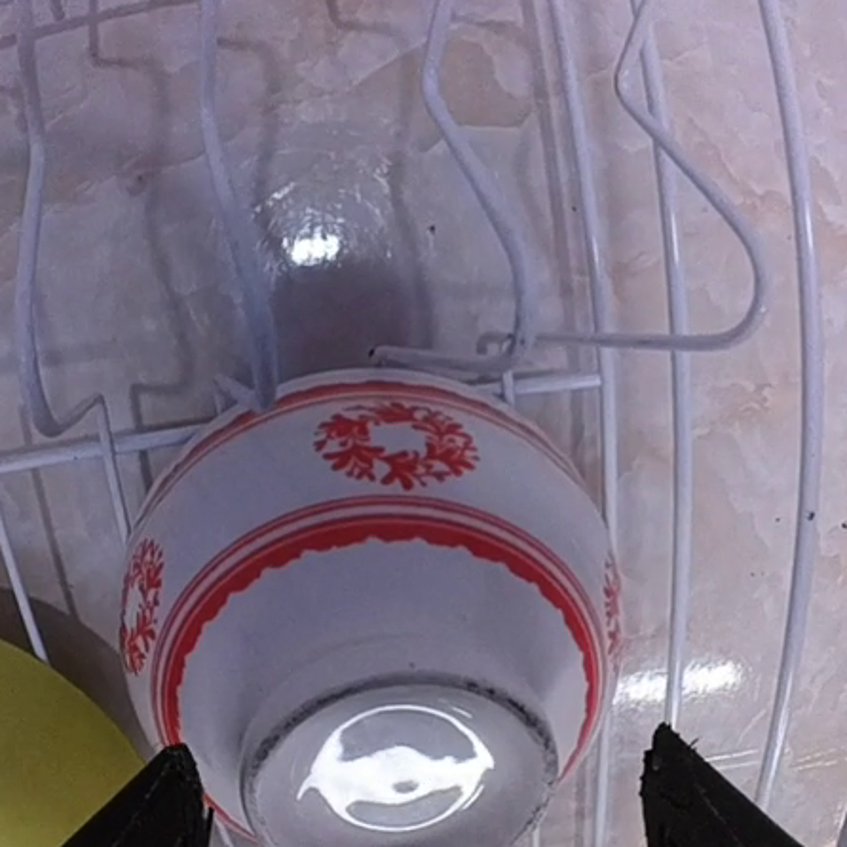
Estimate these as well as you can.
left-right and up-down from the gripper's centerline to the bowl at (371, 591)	left: 0.7 centimeters; up: 2.5 centimeters
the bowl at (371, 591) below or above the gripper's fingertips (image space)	above
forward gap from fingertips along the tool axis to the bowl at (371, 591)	1.5 centimeters
